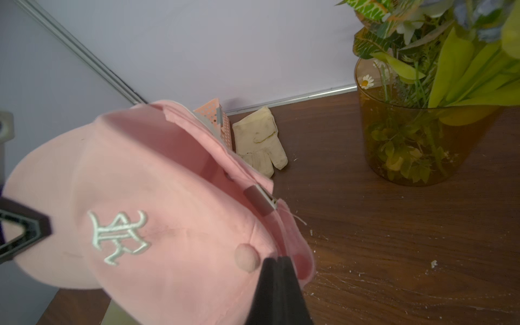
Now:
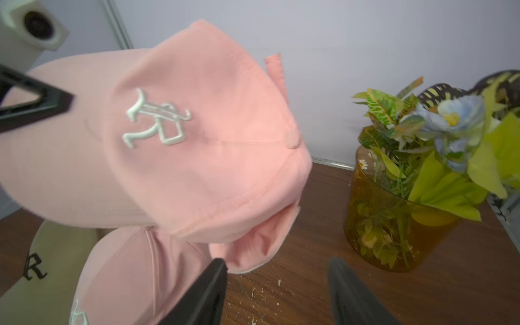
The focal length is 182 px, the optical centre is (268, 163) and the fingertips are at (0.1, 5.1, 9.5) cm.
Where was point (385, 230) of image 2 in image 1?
[412, 145]
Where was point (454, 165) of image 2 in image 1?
[489, 34]
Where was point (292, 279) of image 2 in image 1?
[323, 226]
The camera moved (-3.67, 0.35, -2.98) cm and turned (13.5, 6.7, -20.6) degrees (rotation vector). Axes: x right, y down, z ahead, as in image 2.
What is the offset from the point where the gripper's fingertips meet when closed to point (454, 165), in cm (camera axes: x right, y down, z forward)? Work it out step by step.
Same point in image 1: (489, 34)
Lens distortion: small
Corrected for the turn = (489, 34) rotated by (-13.5, -6.7, 20.6) degrees = (447, 163)
Disparity in x = 447 - 454 = -7 px, too small to triangulate
Estimated depth ≈ 18.4 cm
Right of the camera = (x - centre x) · depth / focal length = (454 - 268) · 18.4 / 182 = 18.8 cm
Down from the camera = (y - centre y) · depth / focal length = (165 - 163) · 18.4 / 182 = 0.2 cm
From the fingertips = (right, down, depth) - fingertips = (18.8, 0.2, 18.4) - (0.1, 5.1, 9.5) = (18.7, -4.9, 8.9) cm
Between the fingers? no
